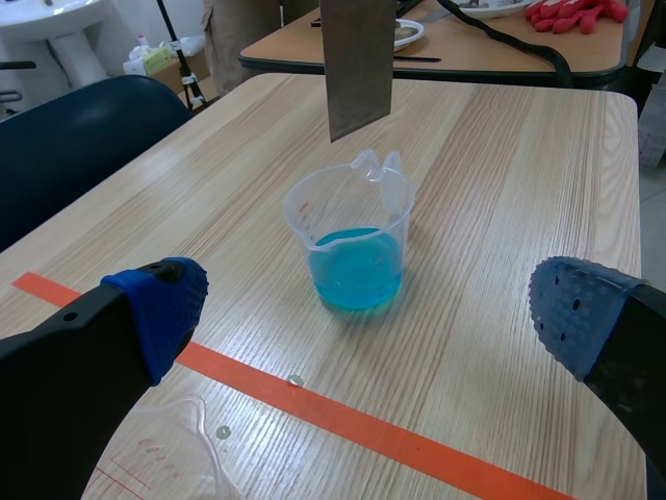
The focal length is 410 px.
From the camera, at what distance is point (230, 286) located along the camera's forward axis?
365mm

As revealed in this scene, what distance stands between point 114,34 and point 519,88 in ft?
7.51

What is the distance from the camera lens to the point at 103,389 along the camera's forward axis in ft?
0.27

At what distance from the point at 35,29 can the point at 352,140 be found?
85.53 inches

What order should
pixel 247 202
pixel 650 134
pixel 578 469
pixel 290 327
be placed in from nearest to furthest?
pixel 578 469 < pixel 290 327 < pixel 247 202 < pixel 650 134

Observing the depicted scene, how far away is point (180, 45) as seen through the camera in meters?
1.81

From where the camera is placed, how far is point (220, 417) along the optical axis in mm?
276

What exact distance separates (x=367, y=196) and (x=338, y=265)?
0.08 m

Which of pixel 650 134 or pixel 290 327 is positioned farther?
pixel 650 134

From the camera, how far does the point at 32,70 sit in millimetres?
2093

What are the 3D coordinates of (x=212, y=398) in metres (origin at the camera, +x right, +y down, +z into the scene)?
(-0.087, 0.098, 0.287)

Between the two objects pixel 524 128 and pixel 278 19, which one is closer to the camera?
pixel 524 128

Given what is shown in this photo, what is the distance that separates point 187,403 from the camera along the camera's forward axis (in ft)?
0.94

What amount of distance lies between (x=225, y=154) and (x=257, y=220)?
6.42 inches

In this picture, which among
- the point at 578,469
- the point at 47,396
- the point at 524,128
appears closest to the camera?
the point at 47,396

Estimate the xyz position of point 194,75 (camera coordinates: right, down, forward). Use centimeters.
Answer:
(-65.4, -84.4, 187.2)

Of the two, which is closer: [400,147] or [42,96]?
[400,147]

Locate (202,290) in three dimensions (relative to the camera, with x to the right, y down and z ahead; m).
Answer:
(-0.036, 0.009, 0.110)

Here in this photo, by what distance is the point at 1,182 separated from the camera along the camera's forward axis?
50.3 cm

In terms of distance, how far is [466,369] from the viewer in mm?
279

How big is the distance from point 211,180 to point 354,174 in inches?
9.61

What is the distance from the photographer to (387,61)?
0.21 meters

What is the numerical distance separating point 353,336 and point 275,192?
220mm
